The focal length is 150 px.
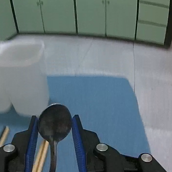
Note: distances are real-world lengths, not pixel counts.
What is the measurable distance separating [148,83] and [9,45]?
3.703ft

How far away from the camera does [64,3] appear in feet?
5.216

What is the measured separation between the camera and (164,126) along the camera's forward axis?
832 millimetres

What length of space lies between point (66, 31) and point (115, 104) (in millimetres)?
1742

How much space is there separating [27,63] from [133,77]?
1.127 metres

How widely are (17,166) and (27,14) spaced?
2.141 m

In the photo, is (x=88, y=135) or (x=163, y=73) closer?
(x=88, y=135)

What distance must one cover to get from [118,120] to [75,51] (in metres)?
1.355

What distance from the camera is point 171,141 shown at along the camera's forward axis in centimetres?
74.9

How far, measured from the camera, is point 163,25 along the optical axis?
1458mm

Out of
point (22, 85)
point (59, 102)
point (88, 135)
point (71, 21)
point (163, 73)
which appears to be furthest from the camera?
point (71, 21)

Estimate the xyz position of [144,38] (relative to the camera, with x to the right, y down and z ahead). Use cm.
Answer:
(72.8, -54.6, 163.4)

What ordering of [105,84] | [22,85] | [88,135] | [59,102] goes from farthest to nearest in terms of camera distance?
[105,84]
[59,102]
[22,85]
[88,135]

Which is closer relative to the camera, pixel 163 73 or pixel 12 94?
pixel 12 94

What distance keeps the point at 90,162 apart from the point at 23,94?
0.594 ft

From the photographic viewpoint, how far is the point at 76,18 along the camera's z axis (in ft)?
5.555

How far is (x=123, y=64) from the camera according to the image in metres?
1.354

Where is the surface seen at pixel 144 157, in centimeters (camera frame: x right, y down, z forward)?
(3.4, 3.8, 7.1)

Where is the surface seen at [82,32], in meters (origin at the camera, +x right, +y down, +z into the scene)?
(-0.024, -0.670, 1.797)

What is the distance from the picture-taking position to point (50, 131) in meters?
0.116

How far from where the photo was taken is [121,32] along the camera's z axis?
1668mm

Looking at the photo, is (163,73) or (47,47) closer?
(163,73)

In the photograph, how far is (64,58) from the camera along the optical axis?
1.436 metres
